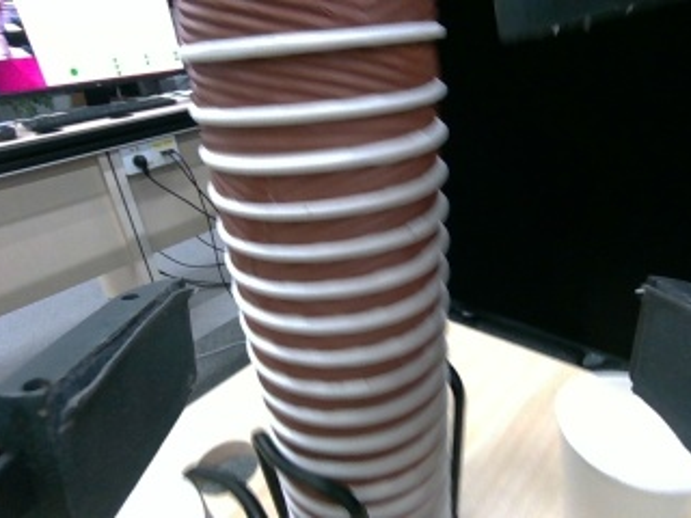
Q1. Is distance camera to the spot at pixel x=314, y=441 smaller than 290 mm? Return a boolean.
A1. true

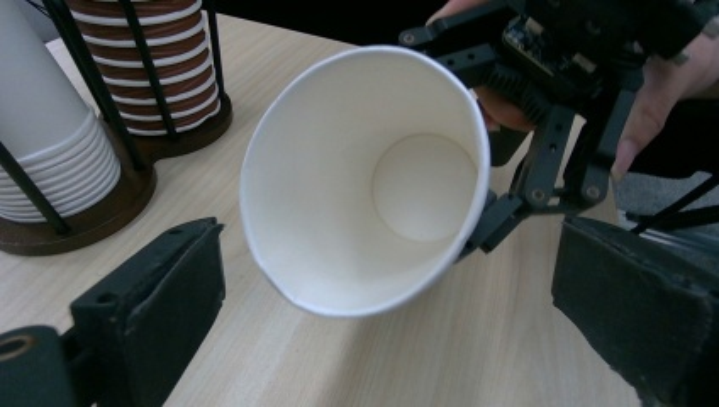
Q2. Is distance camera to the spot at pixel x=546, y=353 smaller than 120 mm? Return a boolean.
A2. false

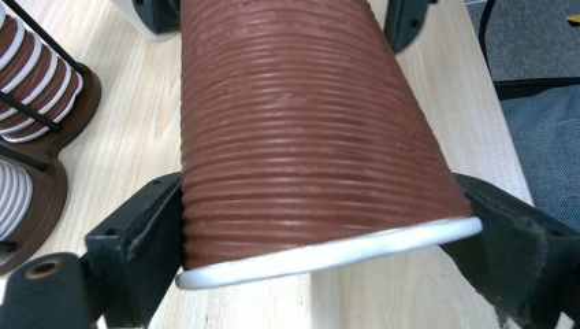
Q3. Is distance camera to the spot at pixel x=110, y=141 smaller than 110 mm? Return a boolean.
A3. false

